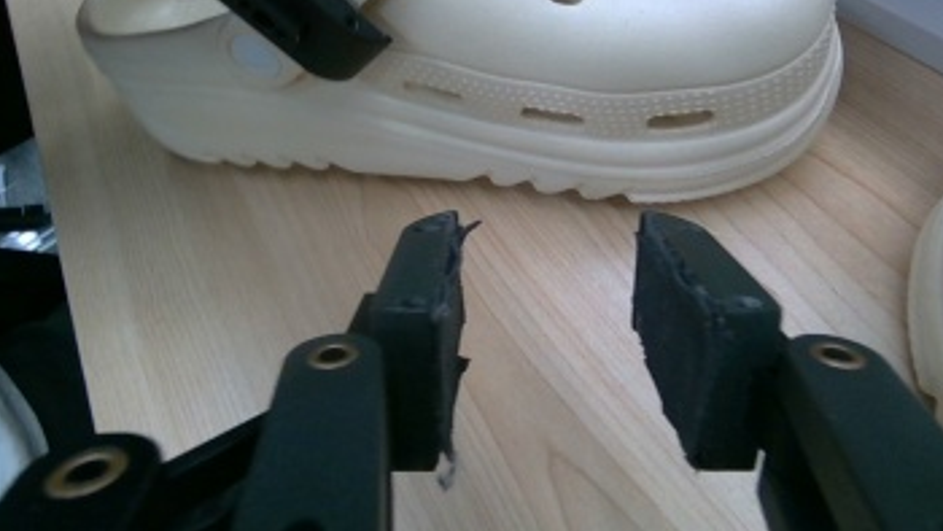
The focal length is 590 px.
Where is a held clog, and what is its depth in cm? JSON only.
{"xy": [580, 55], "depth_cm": 15.8}
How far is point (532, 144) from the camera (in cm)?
18.4
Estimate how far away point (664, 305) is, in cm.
9.0
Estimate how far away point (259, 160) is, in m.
0.229
